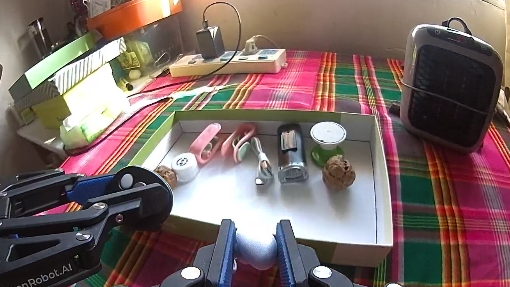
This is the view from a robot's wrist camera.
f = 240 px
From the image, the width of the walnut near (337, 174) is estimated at 2.7 centimetres.
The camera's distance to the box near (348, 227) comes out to 17.6 centimetres.
